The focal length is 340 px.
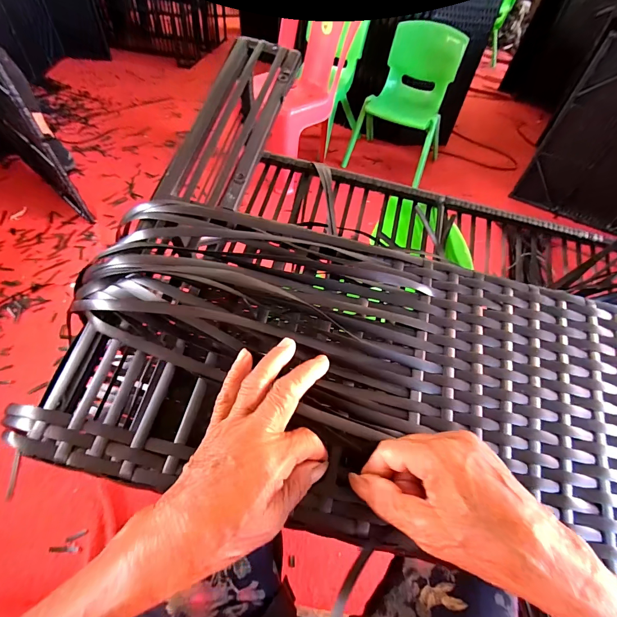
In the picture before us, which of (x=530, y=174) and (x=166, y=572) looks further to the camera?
(x=530, y=174)

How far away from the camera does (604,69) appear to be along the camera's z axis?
1175 millimetres

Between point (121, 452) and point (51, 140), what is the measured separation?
5.327 feet

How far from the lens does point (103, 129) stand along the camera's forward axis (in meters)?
1.646

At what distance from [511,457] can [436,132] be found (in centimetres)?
145.8

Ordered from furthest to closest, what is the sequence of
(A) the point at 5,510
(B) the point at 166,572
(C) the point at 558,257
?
(C) the point at 558,257
(A) the point at 5,510
(B) the point at 166,572

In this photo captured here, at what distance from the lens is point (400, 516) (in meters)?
0.200

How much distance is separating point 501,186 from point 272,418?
186.8 centimetres

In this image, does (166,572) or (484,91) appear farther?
(484,91)

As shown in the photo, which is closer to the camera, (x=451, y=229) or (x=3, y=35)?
(x=451, y=229)

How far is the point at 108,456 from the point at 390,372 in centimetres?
21.6

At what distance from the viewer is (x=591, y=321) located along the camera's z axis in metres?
0.319

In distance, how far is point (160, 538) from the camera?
180 mm

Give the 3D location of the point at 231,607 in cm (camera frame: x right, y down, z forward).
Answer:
(-7.7, 29.7, 34.1)

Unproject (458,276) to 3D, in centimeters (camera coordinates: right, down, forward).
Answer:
(14.1, -3.0, 32.4)

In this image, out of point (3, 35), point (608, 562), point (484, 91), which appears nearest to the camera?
point (608, 562)

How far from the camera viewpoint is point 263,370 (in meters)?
0.240

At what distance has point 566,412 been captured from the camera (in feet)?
0.928

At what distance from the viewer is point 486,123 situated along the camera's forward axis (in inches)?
75.78

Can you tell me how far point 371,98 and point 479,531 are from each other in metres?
1.591

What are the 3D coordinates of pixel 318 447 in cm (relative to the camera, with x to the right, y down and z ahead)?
(0.7, 9.6, 23.8)

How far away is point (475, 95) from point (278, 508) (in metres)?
2.700

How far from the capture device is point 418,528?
192 mm
